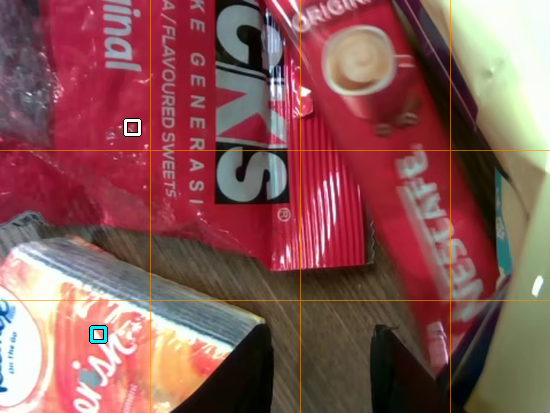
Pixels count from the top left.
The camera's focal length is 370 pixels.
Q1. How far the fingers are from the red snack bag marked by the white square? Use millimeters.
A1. 69 mm

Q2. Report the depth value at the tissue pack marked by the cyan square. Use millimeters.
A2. 100 mm

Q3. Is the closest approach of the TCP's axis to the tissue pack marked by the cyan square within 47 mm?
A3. No

